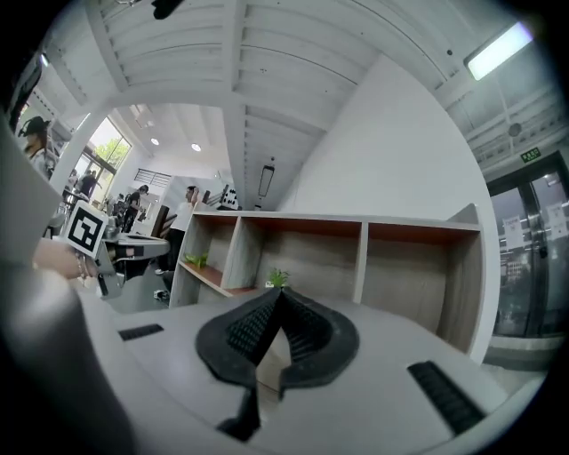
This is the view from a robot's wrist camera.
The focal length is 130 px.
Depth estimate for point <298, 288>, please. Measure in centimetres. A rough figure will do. ~36 centimetres
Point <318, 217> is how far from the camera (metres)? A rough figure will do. ~0.26 metres
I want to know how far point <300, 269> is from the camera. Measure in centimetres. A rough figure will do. ~38 centimetres
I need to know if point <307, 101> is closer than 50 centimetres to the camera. no
